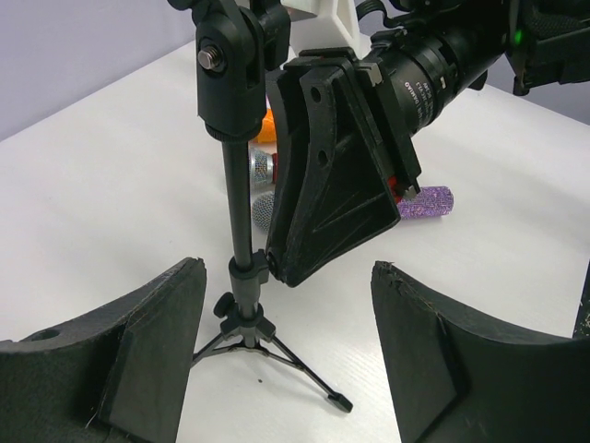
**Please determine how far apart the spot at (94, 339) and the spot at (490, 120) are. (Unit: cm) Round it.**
They're about 65 centimetres apart.

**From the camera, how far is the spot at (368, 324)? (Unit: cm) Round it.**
36 centimetres, roughly.

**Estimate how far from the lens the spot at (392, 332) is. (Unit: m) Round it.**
Looks like 0.12 metres.

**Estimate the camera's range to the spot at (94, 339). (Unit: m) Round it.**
Looks like 0.07 metres.

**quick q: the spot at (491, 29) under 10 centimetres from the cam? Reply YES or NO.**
NO

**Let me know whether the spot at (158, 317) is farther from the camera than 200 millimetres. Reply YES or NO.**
NO

